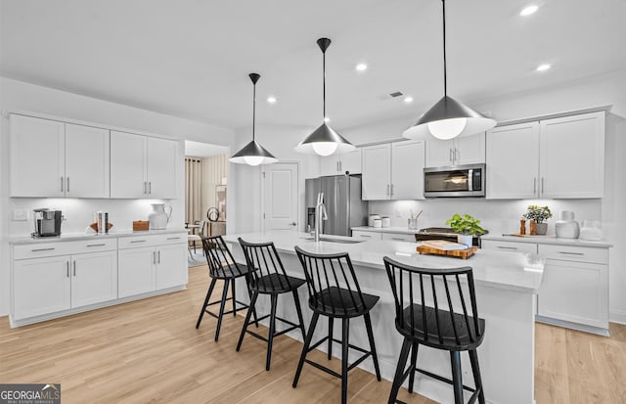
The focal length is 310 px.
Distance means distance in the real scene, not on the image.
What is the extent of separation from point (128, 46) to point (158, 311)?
2.90 metres

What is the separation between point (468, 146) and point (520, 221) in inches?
45.9

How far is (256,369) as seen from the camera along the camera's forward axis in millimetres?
2410

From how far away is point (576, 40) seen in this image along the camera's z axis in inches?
104

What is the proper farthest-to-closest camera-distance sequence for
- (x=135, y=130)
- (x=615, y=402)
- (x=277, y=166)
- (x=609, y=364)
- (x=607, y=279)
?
(x=277, y=166), (x=135, y=130), (x=607, y=279), (x=609, y=364), (x=615, y=402)

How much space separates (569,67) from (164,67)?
13.8 ft

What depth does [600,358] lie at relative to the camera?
2613 millimetres

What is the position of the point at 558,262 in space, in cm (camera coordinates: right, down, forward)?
(262, 65, 328)

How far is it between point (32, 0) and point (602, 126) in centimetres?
522

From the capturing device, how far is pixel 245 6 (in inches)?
88.0

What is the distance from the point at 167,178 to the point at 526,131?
493cm

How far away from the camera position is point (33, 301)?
3301 millimetres

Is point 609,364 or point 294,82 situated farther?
point 294,82

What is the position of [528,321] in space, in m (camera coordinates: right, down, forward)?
(1.18, 0.66, 1.68)

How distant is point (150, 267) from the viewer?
4.22 metres

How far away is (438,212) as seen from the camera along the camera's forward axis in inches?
186

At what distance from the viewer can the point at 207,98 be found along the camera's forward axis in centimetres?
416

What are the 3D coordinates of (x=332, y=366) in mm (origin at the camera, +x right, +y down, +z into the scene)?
(151, 1301, 2428)

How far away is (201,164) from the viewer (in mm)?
9109

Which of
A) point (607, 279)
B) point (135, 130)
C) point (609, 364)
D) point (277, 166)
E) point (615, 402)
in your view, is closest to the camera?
point (615, 402)

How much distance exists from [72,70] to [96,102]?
957 millimetres

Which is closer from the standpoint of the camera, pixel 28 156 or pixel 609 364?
pixel 609 364
